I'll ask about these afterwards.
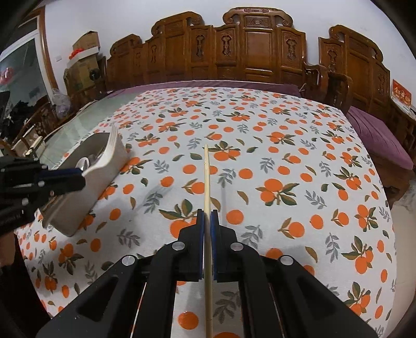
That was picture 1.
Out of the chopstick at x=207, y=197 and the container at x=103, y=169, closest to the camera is the chopstick.
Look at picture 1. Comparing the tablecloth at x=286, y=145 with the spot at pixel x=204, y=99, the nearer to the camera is the tablecloth at x=286, y=145.
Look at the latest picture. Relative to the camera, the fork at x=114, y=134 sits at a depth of 24.9 centimetres.
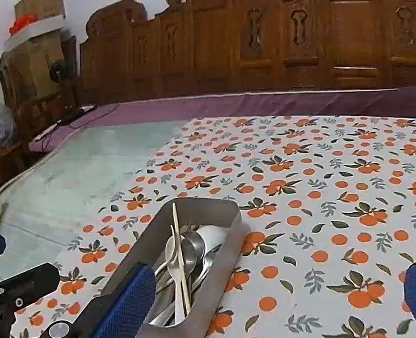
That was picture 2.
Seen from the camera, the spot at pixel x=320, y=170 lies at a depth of 53.2 centimetres.
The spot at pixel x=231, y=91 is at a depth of 151.2 centimetres.
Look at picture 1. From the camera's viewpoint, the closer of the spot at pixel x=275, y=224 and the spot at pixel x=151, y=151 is the spot at pixel x=275, y=224.
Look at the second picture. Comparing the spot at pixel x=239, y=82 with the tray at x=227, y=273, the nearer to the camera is the tray at x=227, y=273.
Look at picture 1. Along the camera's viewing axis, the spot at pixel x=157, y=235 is 17.9 centimetres out.
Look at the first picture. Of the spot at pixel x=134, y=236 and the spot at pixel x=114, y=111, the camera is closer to the spot at pixel x=134, y=236.
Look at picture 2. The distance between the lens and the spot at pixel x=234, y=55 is 145.4 centimetres.
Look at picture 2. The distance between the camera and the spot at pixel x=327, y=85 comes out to 127.5 centimetres.
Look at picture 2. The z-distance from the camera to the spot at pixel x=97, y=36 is 185.1 centimetres.
